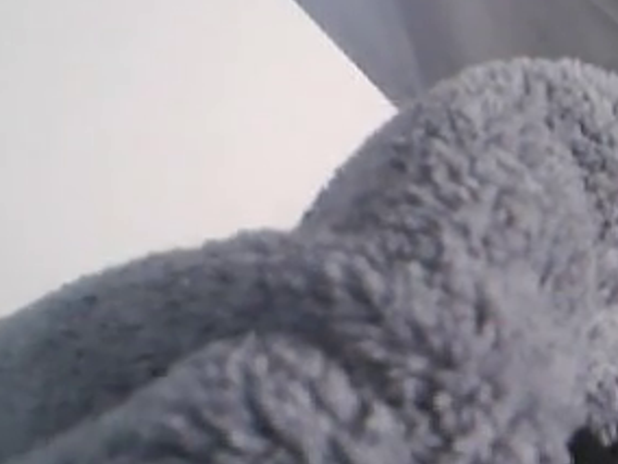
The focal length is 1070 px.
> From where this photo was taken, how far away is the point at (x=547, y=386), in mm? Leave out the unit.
92
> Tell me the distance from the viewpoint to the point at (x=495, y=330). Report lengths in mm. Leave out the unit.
90
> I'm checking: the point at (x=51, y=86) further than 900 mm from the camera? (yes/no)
no
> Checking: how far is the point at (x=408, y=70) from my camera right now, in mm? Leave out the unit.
1298
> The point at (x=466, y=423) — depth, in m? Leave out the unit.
0.084
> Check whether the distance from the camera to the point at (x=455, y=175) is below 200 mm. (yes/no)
yes
